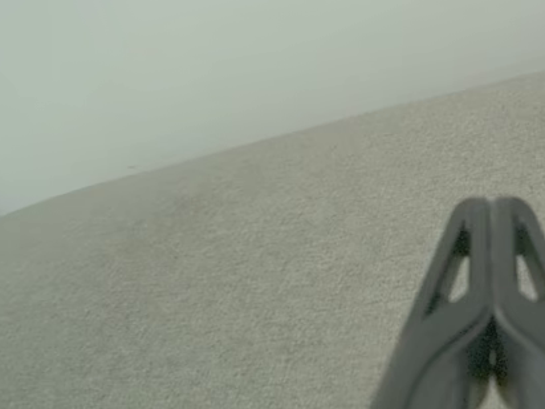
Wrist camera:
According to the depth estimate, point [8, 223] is 770mm from the camera.
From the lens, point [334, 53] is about 710mm away.
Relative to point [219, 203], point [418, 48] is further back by 144mm.
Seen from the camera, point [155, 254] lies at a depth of 499mm.
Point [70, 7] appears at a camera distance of 817mm.
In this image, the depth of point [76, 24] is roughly 829mm.
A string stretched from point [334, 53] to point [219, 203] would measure 269mm.
